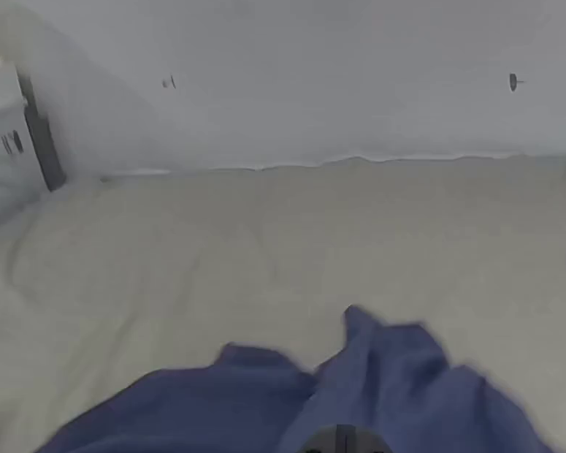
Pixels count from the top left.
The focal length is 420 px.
**Question:** Give me the depth of the spot at <235, 64>. I need it in cm.
**Answer:** The estimated depth of the spot at <235, 64> from the camera is 112.5 cm.

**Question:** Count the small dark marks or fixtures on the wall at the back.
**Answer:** Two

**Question:** Please report the distance between the lens and the shirt at pixel <178, 448>. I need it in cm.
**Answer:** The shirt at pixel <178, 448> has a depth from the camera of 32.6 cm.

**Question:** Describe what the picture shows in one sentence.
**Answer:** A rumpled blue cloth lies on a pale beige fabric-covered surface in front of a plain light grey wall.

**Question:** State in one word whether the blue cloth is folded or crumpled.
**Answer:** Crumpled

**Question:** how far between the spot at <236, 83> and the shirt at pixel <178, 448>
I need it in cm.
**Answer:** A string stretched from the spot at <236, 83> to the shirt at pixel <178, 448> would measure 101.8 cm.

**Question:** Tell me the distance between the camera and the spot at <258, 327>. I need it in cm.
**Answer:** From the viewpoint of this photo, the spot at <258, 327> is 47.6 cm away.

